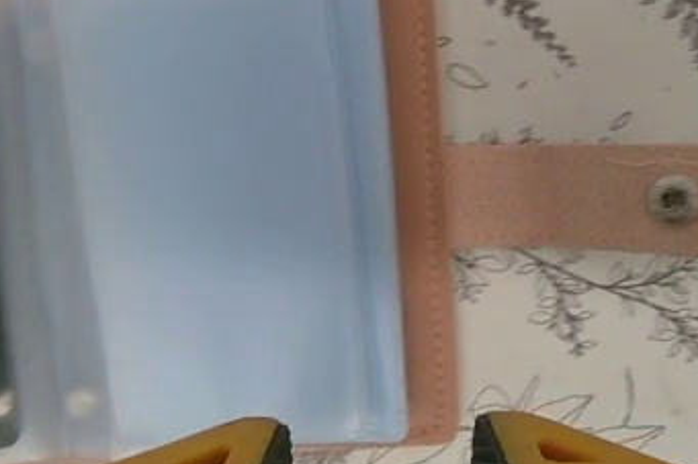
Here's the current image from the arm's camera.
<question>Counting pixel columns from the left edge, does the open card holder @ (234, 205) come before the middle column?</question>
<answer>Yes.</answer>
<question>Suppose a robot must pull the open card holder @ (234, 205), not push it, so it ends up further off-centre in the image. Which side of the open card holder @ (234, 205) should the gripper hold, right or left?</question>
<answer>Left.</answer>
